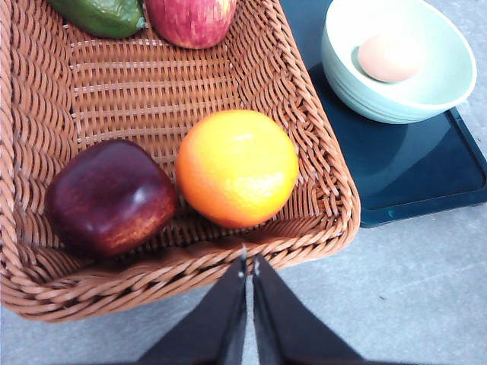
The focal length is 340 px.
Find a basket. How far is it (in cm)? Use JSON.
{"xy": [78, 90], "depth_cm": 26.0}
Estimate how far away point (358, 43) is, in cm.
34.9
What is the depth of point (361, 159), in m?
0.30
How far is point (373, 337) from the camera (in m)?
0.24
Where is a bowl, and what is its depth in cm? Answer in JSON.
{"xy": [445, 80], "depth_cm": 31.8}
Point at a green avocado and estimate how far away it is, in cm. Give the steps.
Position in the image: (102, 18)
Edges: (67, 19), (144, 19)
Size in the image = 144 - 67 = 77 px
Actual size ≈ 5.9 cm
Depth = focal length * actual size / size in the image = 340 * 5.9 / 77 = 26.1 cm
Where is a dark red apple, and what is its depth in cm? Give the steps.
Position in the image: (110, 199)
Edges: (64, 242), (153, 160)
Size in the image = sqrt((153 - 64)^2 + (242 - 160)^2) = 121 px
Actual size ≈ 6.1 cm
Depth = focal length * actual size / size in the image = 340 * 6.1 / 121 = 17.1 cm
